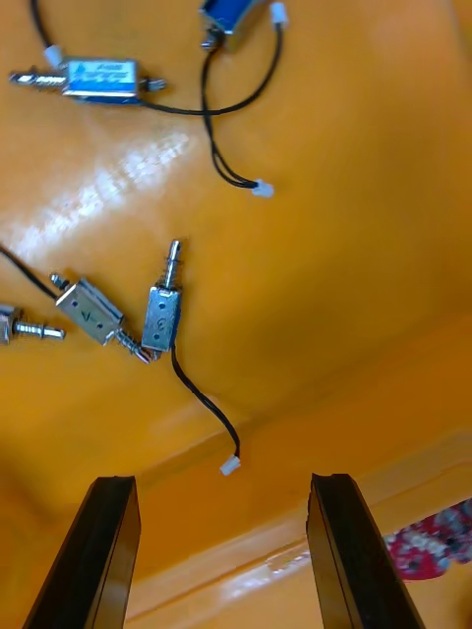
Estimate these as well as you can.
the spot at 78,477 distance to camera ... 21.8 centimeters.
direct distance the spot at 78,477–the spot at 24,532 ... 4.1 centimeters.
distance camera to the spot at 135,569 ... 16.2 centimeters.
estimated depth of the spot at 21,606 ... 18.9 centimeters.
